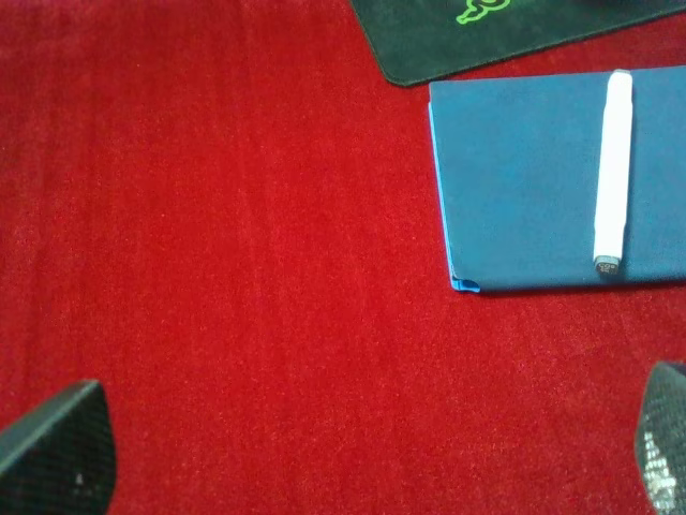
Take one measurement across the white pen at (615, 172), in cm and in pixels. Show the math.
Real size: about 1.7 cm
Edge pixels: (599, 171), (628, 173)
Size in the image = sqrt((628 - 599)^2 + (173 - 171)^2) = 29 px
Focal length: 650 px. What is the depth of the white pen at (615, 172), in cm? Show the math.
Depth = focal length * real size / size in the image = 650 * 1.7 / 29 = 38.1 cm
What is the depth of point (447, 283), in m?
0.387
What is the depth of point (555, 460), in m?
0.340
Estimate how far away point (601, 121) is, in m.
0.424
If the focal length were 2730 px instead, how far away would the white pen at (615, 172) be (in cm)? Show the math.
Depth = focal length * real size / size in the image = 2730 * 1.7 / 29 = 160.0 cm
